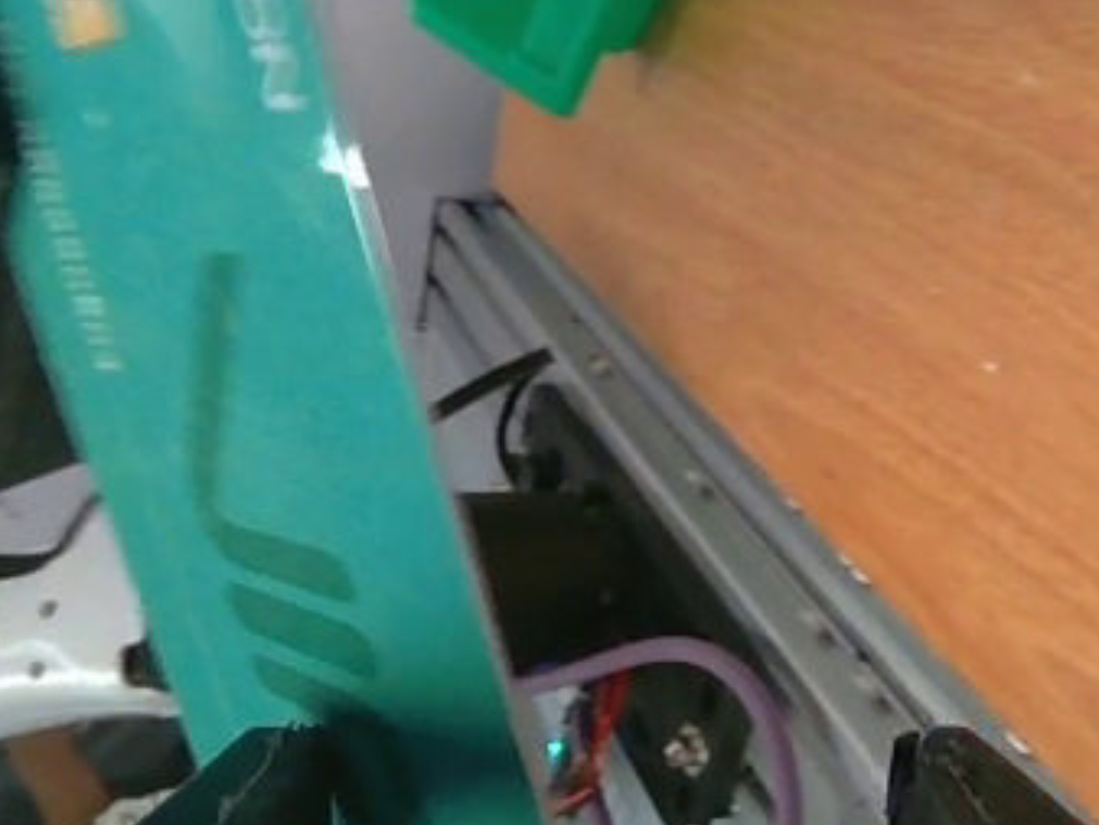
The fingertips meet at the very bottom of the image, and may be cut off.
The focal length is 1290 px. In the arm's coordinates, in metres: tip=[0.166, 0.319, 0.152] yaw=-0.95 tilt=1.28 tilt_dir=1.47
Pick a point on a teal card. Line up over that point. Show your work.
Teal card: pixel (203, 288)
Spot straight below the gripper: (609, 794)
Offset right in the picture ≈ 0.009 m (as if seen from straight overhead; perspective puts the point's pixel left of the landing spot)
Offset up in the picture ≈ 0.034 m
Picture right, in the arm's axes = (cos(yaw), sin(yaw)) = (cos(-0.95), sin(-0.95)) = (0.582, -0.813)
Picture up, in the arm's axes = (-sin(yaw), cos(yaw)) = (0.813, 0.582)
Move = offset right · picture right + offset up · picture up = 0.009 · (0.582, -0.813) + 0.034 · (0.813, 0.582) = (0.033, 0.012) m
Goal = tip + move = (0.166, 0.319) + (0.033, 0.012) = (0.199, 0.331) m
Distance to move = √(0.033² + 0.012²) = 0.035 m
Lined up before the move (within 0.02 m)? 0.035 ≥ 0.02, so no
